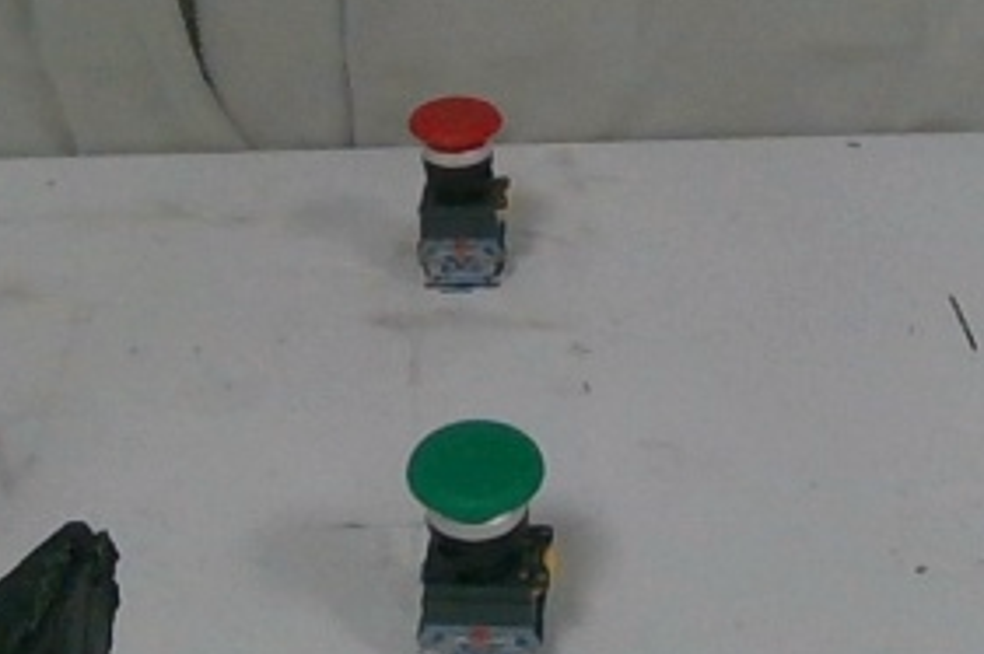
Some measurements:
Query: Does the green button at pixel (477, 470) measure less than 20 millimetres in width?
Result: No
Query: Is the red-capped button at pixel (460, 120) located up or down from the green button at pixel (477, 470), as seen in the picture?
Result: Up
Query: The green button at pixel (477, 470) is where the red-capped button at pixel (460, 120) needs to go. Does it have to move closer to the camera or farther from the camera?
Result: Closer
